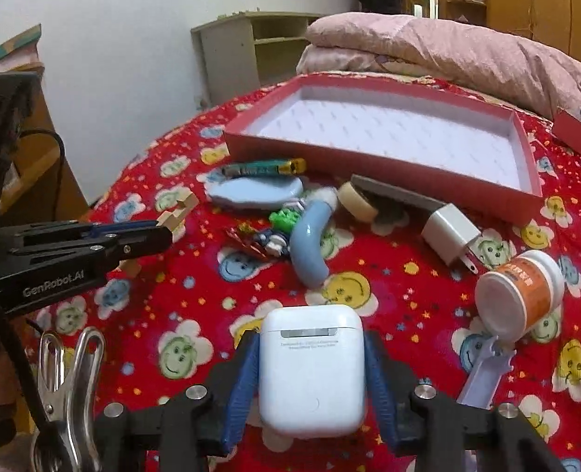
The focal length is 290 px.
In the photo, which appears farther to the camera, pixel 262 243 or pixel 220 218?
pixel 220 218

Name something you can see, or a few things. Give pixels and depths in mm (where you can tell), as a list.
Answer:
- white charger [450, 233]: 153 mm
- orange bottle [522, 296]: 100 mm
- metal clip [66, 394]
- white earbud case [313, 371]: 97 mm
- open red box [359, 156]: 203 mm

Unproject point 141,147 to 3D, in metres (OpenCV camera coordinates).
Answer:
(-0.769, -0.468, 1.290)

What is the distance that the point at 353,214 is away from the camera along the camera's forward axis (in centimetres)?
18.6

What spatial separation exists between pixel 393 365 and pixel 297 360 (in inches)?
1.42

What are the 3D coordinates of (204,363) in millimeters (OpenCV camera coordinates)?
(-50, 70, 145)

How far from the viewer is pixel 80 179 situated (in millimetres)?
1059

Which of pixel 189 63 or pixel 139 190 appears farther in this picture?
pixel 189 63

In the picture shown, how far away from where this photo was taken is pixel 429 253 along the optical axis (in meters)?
0.170

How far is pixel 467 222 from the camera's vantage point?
0.155 metres

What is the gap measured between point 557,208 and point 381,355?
0.747ft

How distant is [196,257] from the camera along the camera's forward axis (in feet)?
0.668

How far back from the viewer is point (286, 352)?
0.103 metres

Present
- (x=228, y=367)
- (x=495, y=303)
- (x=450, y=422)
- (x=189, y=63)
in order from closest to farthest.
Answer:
(x=450, y=422) → (x=228, y=367) → (x=495, y=303) → (x=189, y=63)

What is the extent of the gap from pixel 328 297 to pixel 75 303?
21.6cm

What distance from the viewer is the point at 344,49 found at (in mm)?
751

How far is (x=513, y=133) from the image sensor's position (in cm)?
23.7

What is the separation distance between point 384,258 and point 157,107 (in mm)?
1504
